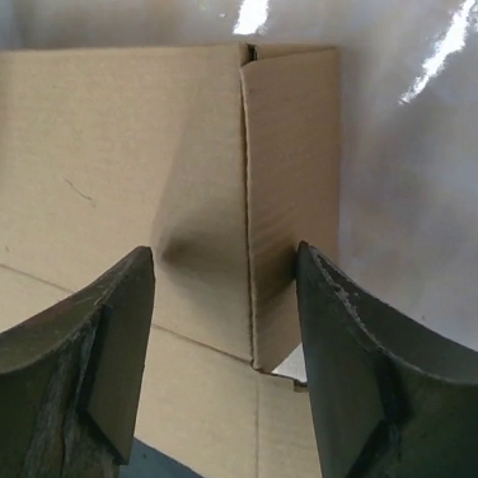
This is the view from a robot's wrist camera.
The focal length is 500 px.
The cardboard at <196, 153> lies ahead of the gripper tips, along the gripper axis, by 0.5 inches.
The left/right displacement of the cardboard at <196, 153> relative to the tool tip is 0.3 inches left.
